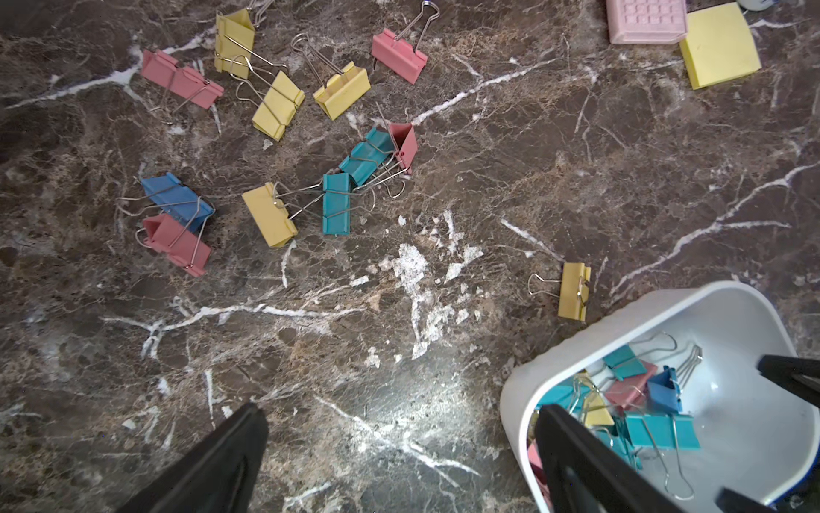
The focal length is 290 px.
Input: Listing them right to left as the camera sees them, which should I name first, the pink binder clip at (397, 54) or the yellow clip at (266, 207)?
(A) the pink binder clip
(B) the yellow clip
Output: (A)
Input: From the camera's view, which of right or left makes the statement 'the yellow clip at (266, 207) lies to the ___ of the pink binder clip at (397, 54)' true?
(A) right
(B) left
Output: (B)
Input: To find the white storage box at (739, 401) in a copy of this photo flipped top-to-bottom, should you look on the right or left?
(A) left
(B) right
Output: (B)
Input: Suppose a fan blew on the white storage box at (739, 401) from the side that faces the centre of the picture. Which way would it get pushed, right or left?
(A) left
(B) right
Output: (B)
